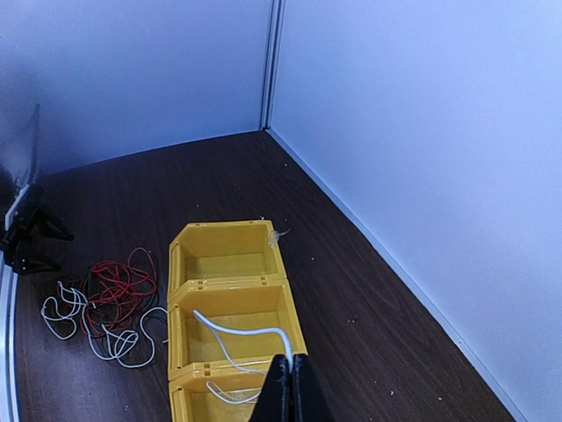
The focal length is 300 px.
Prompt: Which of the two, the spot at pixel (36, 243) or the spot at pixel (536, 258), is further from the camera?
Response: The spot at pixel (36, 243)

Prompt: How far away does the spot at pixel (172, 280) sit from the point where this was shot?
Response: 43.8 centimetres

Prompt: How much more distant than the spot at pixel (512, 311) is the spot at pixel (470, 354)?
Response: 7.0 centimetres

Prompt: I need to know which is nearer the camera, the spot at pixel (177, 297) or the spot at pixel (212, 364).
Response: The spot at pixel (212, 364)

